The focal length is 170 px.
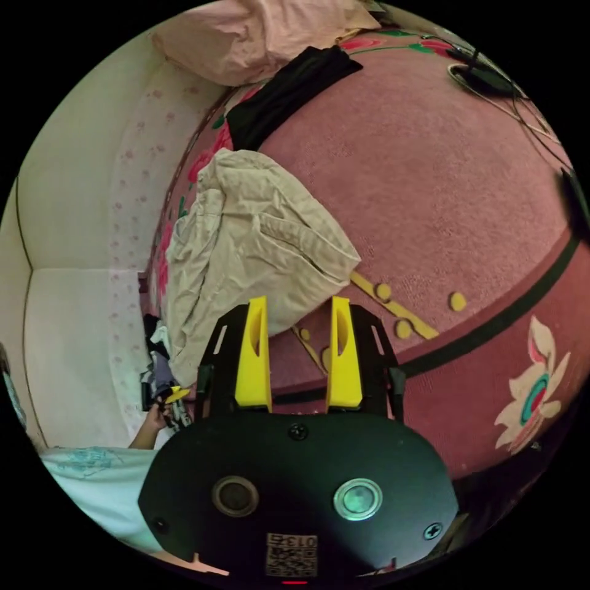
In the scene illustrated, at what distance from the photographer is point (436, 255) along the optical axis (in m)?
0.106

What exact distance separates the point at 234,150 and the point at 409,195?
0.350 m

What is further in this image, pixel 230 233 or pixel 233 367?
pixel 230 233

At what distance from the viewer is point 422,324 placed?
11.5 centimetres

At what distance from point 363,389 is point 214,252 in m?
0.341

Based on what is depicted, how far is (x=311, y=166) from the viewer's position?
0.576 ft

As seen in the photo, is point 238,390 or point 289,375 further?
point 289,375

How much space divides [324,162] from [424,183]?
0.382ft

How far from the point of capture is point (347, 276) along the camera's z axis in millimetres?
149

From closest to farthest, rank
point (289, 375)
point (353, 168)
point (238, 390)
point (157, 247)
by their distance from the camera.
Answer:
1. point (238, 390)
2. point (353, 168)
3. point (289, 375)
4. point (157, 247)

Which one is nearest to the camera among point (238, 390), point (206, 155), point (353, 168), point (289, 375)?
point (238, 390)

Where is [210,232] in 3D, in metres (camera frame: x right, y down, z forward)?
(-0.172, -0.135, 0.305)

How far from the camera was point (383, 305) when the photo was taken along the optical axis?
135mm

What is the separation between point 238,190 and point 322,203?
0.154 metres

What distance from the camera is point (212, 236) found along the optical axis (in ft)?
1.008

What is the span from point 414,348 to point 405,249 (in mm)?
81

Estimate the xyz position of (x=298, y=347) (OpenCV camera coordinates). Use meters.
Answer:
(0.002, 0.054, 0.194)

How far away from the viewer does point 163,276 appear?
31.77 inches

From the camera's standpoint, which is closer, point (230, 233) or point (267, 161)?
point (267, 161)

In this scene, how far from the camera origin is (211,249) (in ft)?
1.039

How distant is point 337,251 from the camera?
0.143m

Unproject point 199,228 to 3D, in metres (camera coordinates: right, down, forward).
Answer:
(-0.223, -0.166, 0.341)

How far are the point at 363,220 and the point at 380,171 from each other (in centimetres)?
5.5
